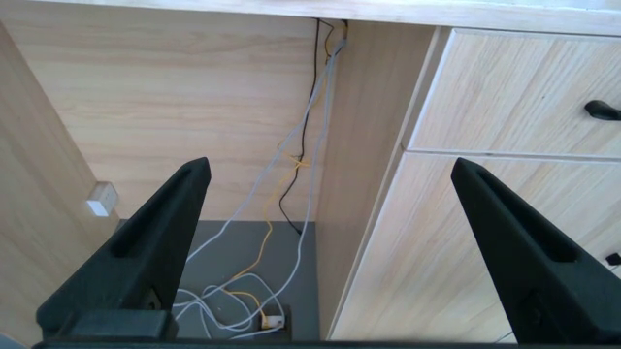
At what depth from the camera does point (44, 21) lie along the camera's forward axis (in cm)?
71.2

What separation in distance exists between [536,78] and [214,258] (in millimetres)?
1047

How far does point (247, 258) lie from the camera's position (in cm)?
112.1

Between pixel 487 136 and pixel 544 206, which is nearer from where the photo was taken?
pixel 487 136

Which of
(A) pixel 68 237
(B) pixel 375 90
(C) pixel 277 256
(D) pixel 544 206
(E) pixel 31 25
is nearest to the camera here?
(D) pixel 544 206

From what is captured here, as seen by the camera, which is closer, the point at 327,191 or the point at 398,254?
the point at 398,254

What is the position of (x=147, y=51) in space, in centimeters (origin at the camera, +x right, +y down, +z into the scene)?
(-37.9, -30.9, 75.9)

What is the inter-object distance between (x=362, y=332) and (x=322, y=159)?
0.482 metres

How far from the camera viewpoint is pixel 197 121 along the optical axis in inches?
35.39

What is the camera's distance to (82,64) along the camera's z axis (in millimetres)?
779

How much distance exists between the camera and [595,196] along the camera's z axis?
1.213 feet

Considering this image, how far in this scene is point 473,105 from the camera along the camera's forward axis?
273mm

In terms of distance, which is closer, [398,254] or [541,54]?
[541,54]

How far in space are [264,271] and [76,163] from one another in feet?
2.105

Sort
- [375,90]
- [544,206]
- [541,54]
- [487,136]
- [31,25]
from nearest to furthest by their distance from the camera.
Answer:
[541,54], [487,136], [544,206], [375,90], [31,25]

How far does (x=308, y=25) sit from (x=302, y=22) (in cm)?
1.5

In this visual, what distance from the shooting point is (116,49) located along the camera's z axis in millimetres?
756

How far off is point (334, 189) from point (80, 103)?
2.274 ft

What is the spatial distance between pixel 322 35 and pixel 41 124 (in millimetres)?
718

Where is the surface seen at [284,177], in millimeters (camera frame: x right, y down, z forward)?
(-85, -23, 1054)

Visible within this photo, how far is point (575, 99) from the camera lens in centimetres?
27.2

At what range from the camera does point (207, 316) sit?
100.7 cm

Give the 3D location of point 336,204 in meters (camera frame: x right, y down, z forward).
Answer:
(0.055, 0.042, 0.741)
